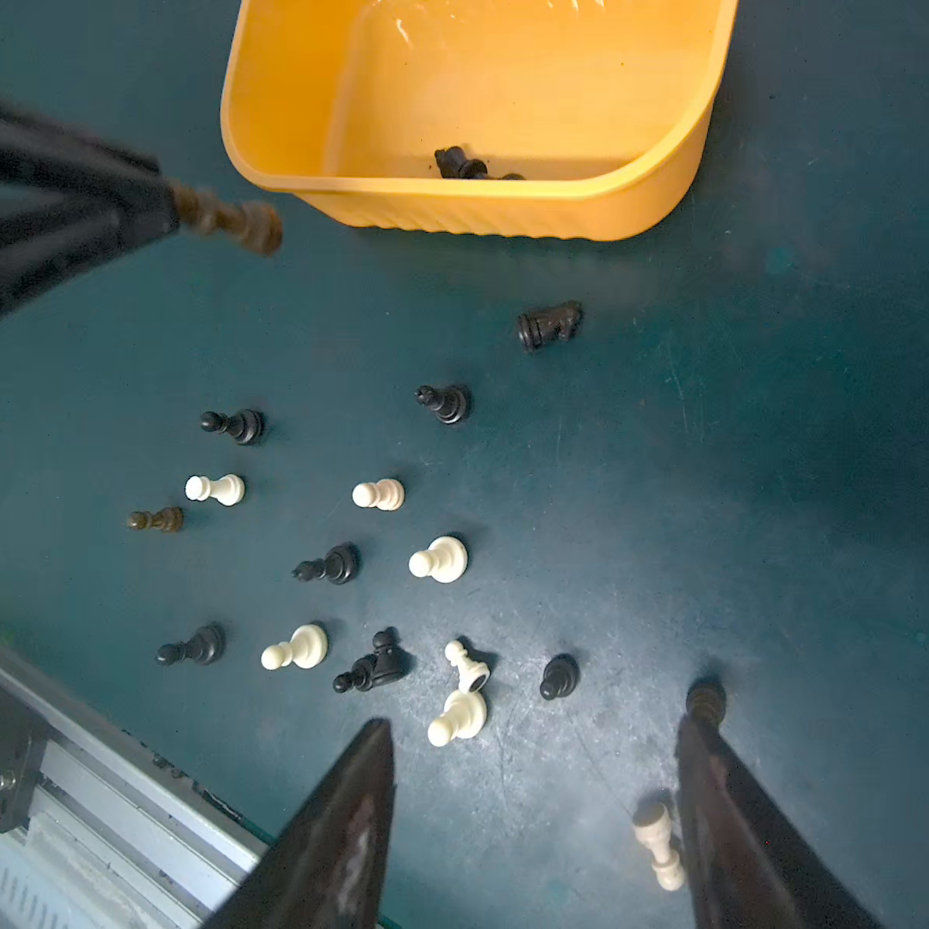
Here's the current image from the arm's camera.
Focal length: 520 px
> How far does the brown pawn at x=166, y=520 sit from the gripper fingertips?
32.8 centimetres
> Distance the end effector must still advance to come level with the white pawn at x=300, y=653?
14.7 centimetres
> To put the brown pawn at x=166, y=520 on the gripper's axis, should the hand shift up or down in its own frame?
Down
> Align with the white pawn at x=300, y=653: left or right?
Left
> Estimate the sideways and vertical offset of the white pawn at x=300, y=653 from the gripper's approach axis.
Left by 12.0 centimetres / down by 12.9 centimetres
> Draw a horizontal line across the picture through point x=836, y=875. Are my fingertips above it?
Yes
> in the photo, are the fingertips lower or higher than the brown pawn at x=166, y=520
Lower
